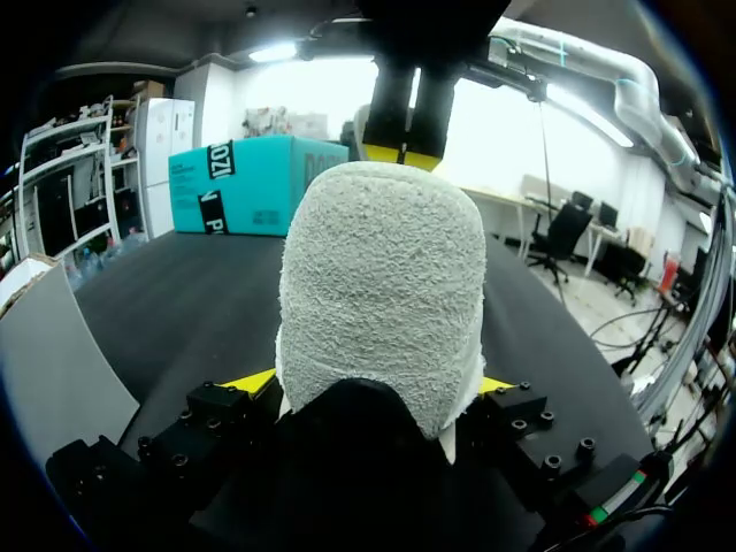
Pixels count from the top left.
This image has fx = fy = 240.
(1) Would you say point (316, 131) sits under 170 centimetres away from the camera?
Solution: Nope
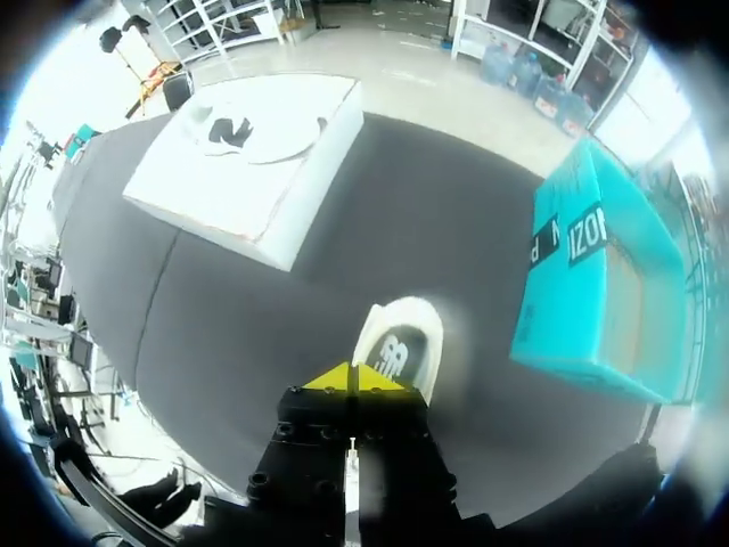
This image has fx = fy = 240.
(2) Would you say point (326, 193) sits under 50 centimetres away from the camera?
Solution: Yep
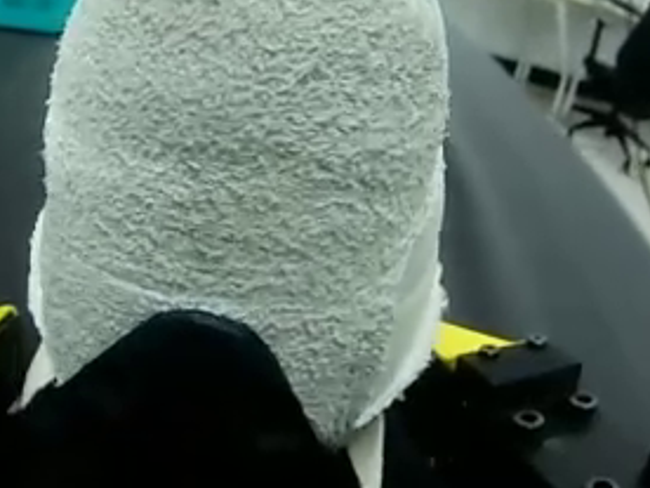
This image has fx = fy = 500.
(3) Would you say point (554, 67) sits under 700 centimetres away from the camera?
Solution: Yep
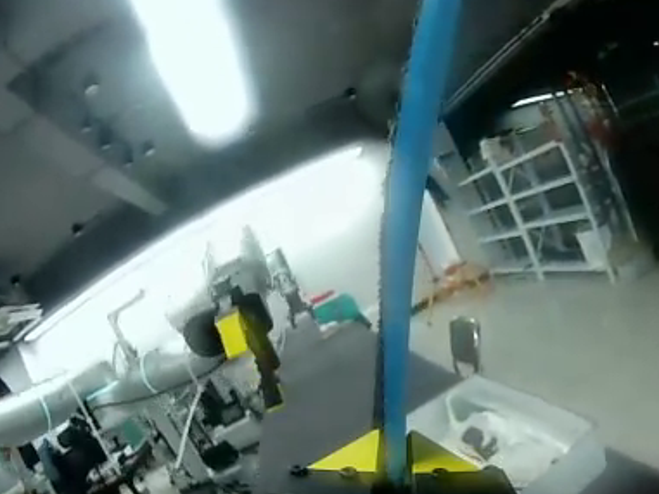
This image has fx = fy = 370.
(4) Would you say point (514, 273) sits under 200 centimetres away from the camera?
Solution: Nope
